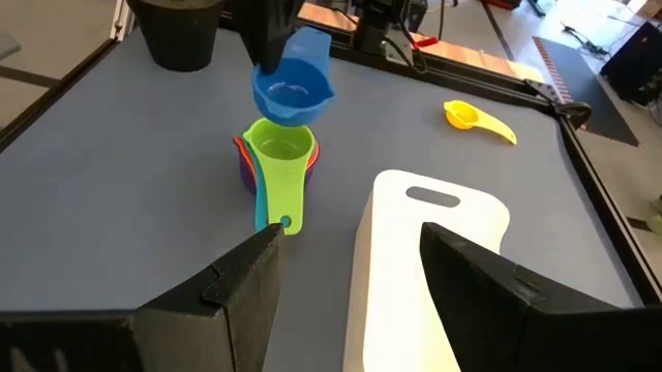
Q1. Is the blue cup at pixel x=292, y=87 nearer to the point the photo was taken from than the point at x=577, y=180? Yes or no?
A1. Yes.

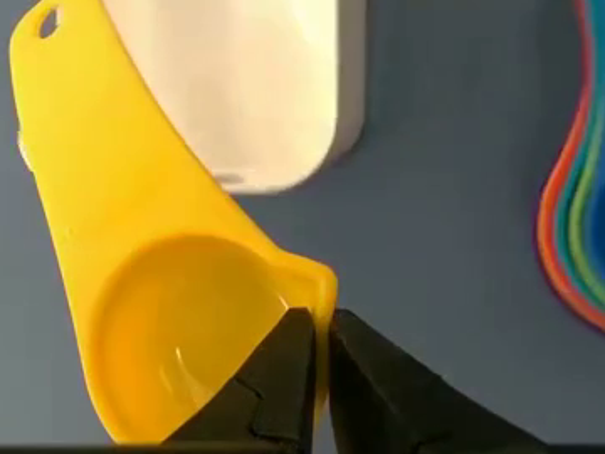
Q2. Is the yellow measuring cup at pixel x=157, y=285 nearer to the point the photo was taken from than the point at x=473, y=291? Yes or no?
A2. Yes.

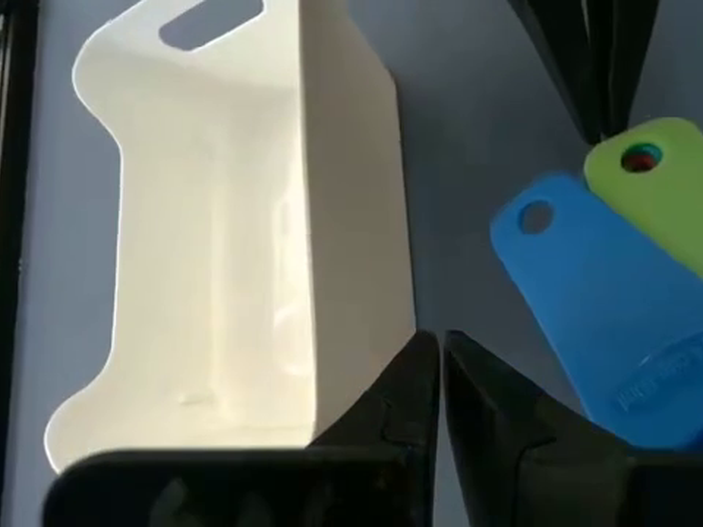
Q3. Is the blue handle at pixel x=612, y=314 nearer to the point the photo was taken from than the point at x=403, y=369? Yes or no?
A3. No.

